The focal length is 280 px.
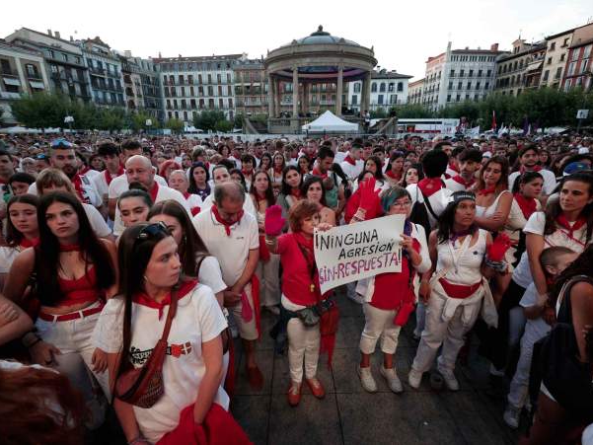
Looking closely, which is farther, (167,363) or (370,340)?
(370,340)

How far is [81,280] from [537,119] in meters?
40.9

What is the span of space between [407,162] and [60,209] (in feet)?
20.5

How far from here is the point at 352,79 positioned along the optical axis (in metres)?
39.4

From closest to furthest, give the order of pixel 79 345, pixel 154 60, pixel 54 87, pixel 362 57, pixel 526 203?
pixel 79 345 → pixel 526 203 → pixel 362 57 → pixel 54 87 → pixel 154 60

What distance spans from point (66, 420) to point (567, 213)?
364cm

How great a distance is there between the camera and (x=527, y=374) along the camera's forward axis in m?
2.44

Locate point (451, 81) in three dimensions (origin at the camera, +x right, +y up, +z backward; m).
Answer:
(36.55, 33.29, -66.15)

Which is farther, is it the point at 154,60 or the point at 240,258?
the point at 154,60

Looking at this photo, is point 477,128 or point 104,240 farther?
point 477,128

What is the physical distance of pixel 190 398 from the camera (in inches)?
67.8

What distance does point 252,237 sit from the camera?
293cm

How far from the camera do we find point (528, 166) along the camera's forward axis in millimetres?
4893

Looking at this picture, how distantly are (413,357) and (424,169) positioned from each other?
242 cm

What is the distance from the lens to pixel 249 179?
251 inches

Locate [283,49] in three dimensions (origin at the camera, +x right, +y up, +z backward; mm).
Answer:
(-1238, 16857, -27557)

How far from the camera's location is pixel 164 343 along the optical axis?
160 centimetres

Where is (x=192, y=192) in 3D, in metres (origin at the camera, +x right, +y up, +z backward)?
(-1.86, 0.53, -5.09)

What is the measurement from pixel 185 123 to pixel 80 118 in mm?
28102

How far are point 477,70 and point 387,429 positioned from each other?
271 ft

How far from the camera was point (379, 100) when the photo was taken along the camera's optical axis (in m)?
73.3

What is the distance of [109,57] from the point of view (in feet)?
190

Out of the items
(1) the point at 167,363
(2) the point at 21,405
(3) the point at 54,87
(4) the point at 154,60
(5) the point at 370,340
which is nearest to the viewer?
(2) the point at 21,405
